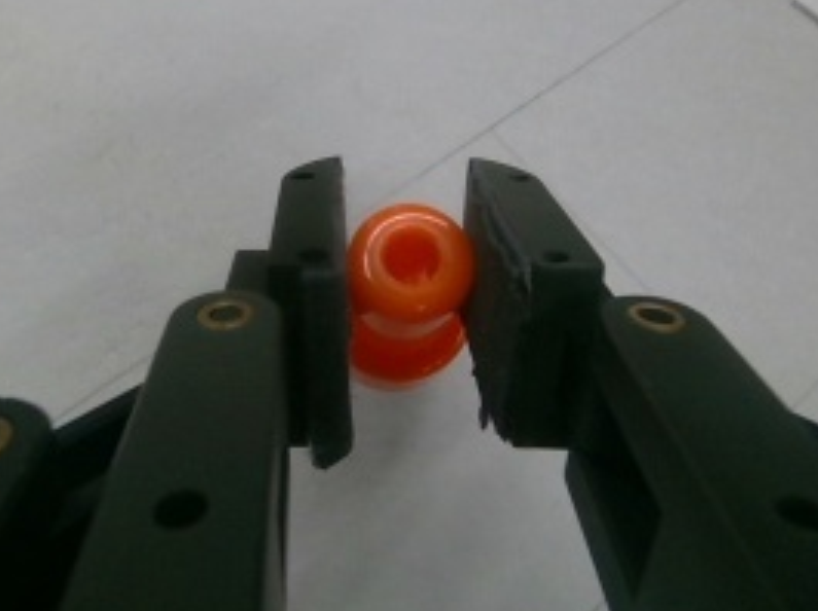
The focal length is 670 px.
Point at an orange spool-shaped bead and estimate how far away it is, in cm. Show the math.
Position in the image: (409, 248)
Edge pixels: (412, 205), (412, 384)
Size in the image = 384 − 205 = 179 px
Real size ≈ 3.1 cm
Distance = focal length × real size / size in the image = 670 × 3.1 / 179 = 11.6 cm
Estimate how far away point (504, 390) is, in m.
0.090
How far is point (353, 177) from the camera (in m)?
0.152
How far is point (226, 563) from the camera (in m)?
0.049
